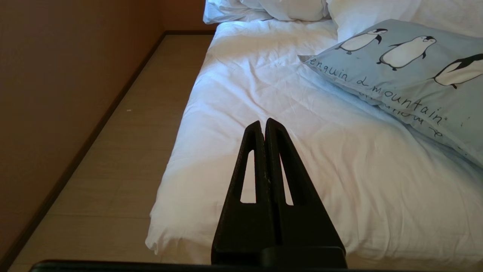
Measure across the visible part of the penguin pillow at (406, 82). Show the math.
Physical span ≈ 23.2 cm
Edges: (389, 113), (437, 29)
Span in the image = sqrt((437 - 389)^2 + (113 - 29)^2) = 97 px
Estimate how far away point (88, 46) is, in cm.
136.0
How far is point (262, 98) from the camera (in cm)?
65.6
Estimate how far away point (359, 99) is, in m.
0.65
